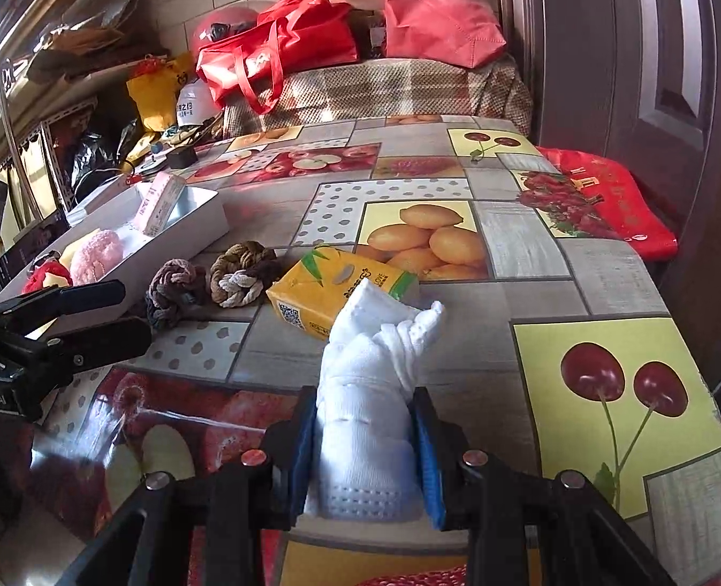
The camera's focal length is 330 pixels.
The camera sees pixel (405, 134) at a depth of 19 inches.
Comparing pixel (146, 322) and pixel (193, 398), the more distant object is pixel (193, 398).
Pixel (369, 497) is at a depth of 3 inches.
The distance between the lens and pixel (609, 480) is 4 inches.
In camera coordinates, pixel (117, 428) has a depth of 6 inches.
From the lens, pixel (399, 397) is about 4 inches away.
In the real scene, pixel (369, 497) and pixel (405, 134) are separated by 20 inches, point to point.
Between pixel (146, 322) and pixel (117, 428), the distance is 3 inches.
